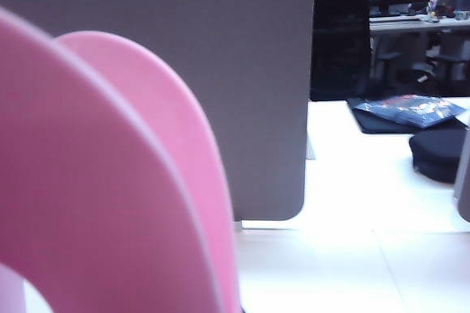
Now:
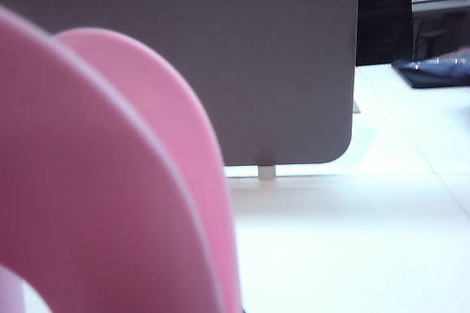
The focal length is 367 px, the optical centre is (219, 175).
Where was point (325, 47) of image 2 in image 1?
[285, 133]
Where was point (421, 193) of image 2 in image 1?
[360, 251]
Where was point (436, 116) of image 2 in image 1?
[379, 167]
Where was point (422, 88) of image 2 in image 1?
[371, 134]
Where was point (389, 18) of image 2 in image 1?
[349, 39]
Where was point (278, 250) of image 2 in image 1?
[245, 307]
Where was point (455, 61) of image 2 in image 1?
[400, 108]
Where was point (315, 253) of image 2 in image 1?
[274, 310]
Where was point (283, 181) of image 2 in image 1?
[249, 234]
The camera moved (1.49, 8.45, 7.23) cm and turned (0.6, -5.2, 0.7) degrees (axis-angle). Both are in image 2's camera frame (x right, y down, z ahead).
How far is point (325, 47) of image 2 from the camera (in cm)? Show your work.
Same point in image 1: (285, 133)
Lens distortion: small
With the camera's turn undone = (285, 133) rotated by (-0.6, 5.2, -0.7) degrees = (319, 135)
Shift in y = 135 - 47 = 88 px
Pixels from centre = 135 - 175 = -40 px
Depth = (focal length * move down - pixels from centre * move ahead) / shift = (367 * 8.45 - (-40) * 7.23) / 88 = (3101.15 - (-289.2)) / 88 = 3390.35 / 88 = 38.5 cm
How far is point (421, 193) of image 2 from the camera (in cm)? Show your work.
Same point in image 1: (360, 251)
Lens distortion: small
With the camera's turn undone = (360, 251) rotated by (-0.6, 5.2, -0.7) degrees = (401, 256)
Shift in y = 256 - 193 = 63 px
Pixels from centre = 256 - 175 = 81 px
Depth = (focal length * move down - pixels from centre * move ahead) / shift = (367 * 8.45 - 81 * 7.23) / 63 = (3101.15 - 585.63) / 63 = 2515.52 / 63 = 39.9 cm
